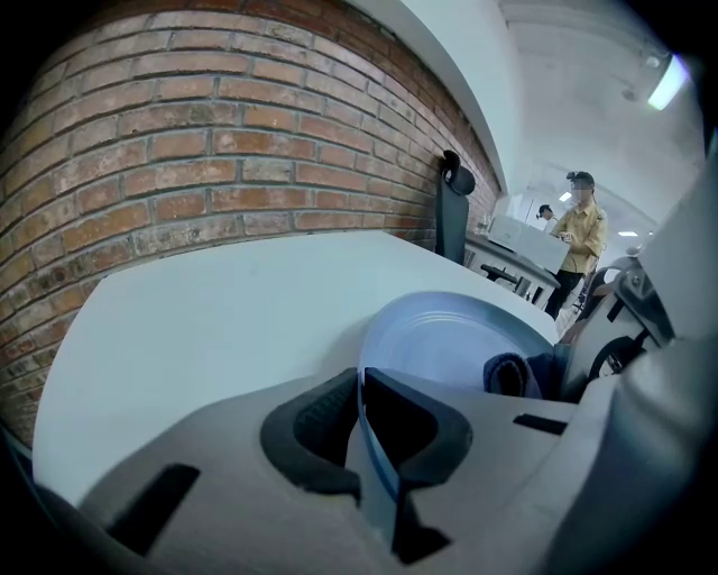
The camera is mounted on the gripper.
[request] closer one? the surface at (494,236) / the surface at (459,176)
[reply] The nearer one is the surface at (459,176).
[request] Is the surface at (296,202) less than 21 cm out from the lens?
[reply] no
[request] distance camera the surface at (364,291)
[reply] I'd say 25.4 cm.
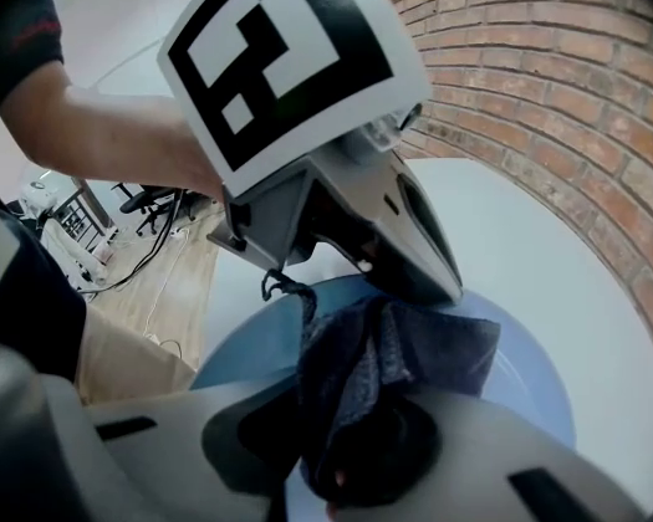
[request] closer one? the surface at (306,133) / the surface at (357,254)
[reply] The nearer one is the surface at (306,133).
[request] Is the surface at (159,316) less than 77 cm out from the lens?
[reply] no
[request] distance camera the surface at (327,283)
[reply] I'd say 12.9 cm.
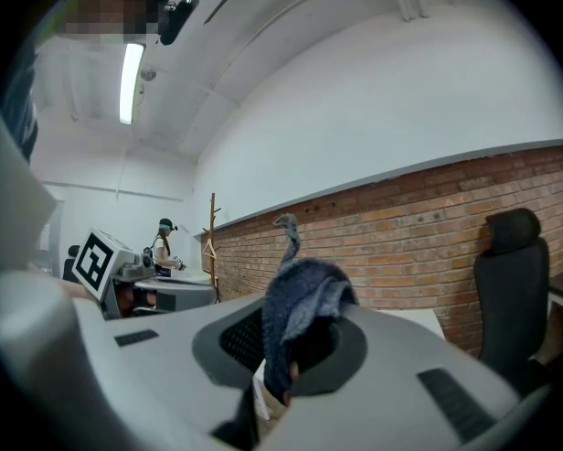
[request] closer one? the cloth seen at (296,306) / the surface at (406,187)
[reply] The nearer one is the cloth seen at (296,306).
[request] Is the surface at (360,207) less than 40 cm out from the lens?
[reply] no
[request] distance camera the surface at (207,173)
[reply] I'd say 208.0 cm.
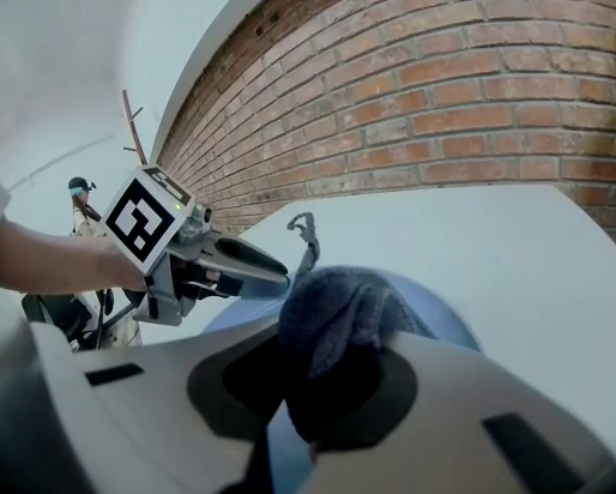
[request] closer one? the surface at (469,179) / the surface at (186,109)
[reply] The nearer one is the surface at (469,179).
[request] Is the surface at (240,228) less than 200 cm out from the lens?
[reply] yes
[request] distance camera the surface at (198,290)
[reply] I'd say 17.5 cm.
